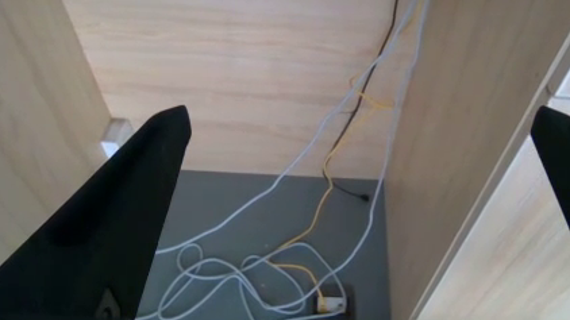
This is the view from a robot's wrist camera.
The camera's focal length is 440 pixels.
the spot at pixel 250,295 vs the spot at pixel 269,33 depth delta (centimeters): 18.6
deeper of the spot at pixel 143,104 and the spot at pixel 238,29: spot at pixel 143,104
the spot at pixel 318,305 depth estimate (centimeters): 116.6
